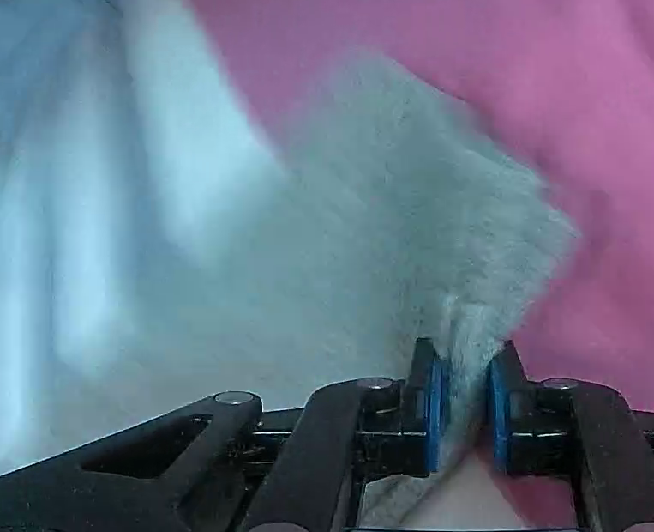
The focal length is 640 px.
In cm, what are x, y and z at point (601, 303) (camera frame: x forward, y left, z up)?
(13.4, -6.1, -0.9)

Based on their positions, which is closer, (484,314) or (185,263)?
(484,314)

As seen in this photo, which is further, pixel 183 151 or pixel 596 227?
pixel 183 151

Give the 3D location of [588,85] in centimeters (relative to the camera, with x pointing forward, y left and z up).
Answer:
(16.2, -7.2, 5.0)

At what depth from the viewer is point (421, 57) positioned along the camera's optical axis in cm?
21.9

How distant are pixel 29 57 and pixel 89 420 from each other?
2.124 feet

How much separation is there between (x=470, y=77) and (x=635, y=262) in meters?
0.092

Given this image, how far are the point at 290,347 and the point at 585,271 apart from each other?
0.086 m

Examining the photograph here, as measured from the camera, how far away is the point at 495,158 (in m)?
0.161

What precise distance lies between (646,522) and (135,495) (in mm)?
55

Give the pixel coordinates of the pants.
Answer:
[415, 207]

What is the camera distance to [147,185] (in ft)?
1.103

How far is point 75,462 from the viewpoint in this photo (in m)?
0.076

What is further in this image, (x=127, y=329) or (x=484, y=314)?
(x=127, y=329)

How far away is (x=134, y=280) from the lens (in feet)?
0.978

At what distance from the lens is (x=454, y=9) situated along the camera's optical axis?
220mm

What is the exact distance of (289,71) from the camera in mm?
283

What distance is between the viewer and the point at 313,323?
18.0cm
